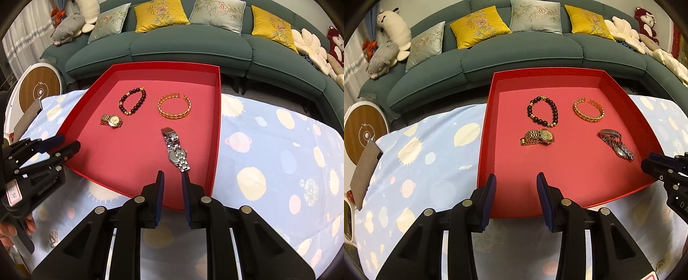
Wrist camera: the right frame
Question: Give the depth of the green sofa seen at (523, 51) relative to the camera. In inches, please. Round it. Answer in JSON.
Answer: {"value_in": 23}

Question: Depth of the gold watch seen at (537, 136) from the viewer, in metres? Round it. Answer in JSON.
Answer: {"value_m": 0.18}

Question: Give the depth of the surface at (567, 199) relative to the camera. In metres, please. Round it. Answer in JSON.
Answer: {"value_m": 0.08}

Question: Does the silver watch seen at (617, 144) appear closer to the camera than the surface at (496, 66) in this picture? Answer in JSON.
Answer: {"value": true}

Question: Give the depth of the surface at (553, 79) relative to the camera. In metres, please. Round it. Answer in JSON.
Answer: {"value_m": 0.24}

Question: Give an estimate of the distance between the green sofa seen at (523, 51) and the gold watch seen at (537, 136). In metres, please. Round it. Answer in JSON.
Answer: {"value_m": 0.62}

